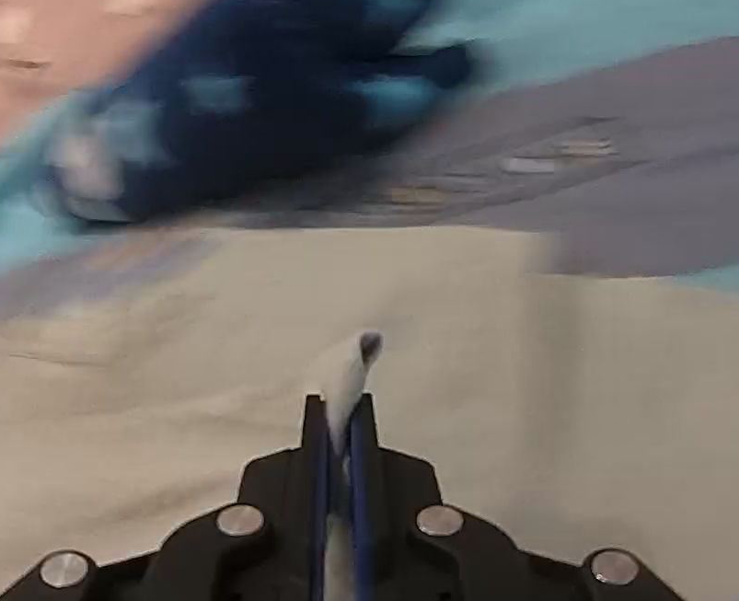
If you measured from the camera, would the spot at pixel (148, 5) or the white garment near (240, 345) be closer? the white garment near (240, 345)
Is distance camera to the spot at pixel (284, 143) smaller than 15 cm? no
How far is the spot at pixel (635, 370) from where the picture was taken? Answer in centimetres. approximately 17.1 cm
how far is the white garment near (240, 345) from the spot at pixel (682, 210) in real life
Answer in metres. approximately 0.193 m
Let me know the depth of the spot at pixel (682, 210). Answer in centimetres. approximately 20.2 cm
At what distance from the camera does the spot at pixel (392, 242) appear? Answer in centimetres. approximately 23.4 cm
